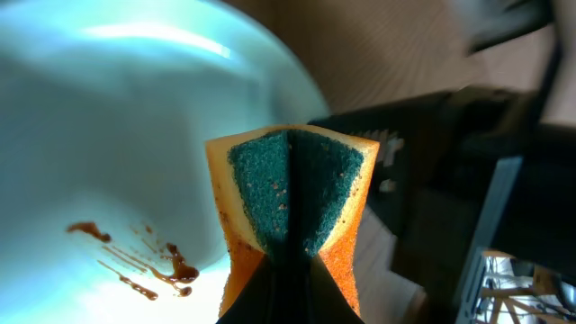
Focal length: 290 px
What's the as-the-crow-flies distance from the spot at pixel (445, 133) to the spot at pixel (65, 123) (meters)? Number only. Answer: 0.148
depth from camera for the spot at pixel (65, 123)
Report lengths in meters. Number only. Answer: 0.114
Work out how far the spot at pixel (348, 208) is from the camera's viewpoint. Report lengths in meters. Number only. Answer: 0.084
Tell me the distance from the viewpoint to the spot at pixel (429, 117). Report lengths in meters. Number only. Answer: 0.113
